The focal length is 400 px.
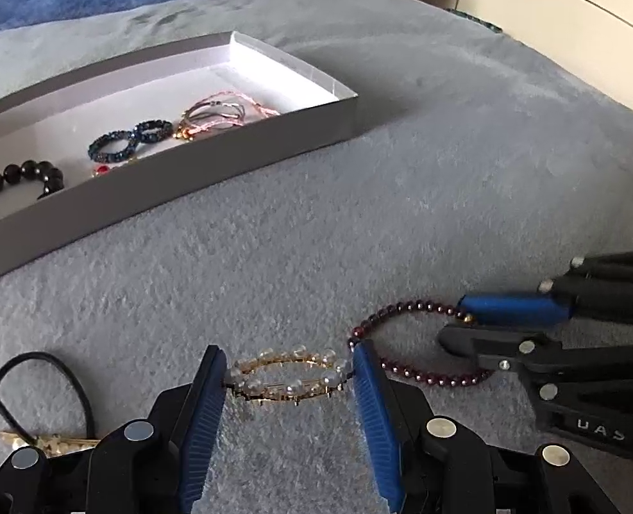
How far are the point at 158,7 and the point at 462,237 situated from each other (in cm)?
72.0

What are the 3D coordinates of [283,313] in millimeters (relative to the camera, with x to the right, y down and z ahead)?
(-15, 26, 180)

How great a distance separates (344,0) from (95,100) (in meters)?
0.623

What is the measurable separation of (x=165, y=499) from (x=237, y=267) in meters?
0.140

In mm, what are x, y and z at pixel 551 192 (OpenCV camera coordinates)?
(198, -54, 287)

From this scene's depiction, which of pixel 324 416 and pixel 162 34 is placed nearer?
pixel 324 416

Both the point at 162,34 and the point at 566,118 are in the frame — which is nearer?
the point at 566,118

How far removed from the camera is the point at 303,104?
320 millimetres

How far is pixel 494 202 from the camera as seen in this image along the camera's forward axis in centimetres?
26.1

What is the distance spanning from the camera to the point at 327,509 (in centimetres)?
12.2

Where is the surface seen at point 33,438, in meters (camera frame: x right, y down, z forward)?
(-0.115, 0.075, 0.119)

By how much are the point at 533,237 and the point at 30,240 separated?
30.7cm

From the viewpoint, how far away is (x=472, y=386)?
163 millimetres

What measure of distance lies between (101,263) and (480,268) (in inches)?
8.20

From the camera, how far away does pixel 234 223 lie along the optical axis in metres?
0.215

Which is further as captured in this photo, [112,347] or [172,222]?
[172,222]

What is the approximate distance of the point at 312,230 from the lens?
0.720 ft

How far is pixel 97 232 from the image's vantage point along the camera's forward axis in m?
0.198

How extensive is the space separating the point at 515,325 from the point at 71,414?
0.205 m

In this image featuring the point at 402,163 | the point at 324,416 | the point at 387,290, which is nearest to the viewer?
the point at 324,416

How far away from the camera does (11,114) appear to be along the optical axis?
0.835 feet

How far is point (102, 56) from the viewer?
1.288 feet

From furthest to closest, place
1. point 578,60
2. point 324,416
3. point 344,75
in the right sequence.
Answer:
point 578,60, point 344,75, point 324,416
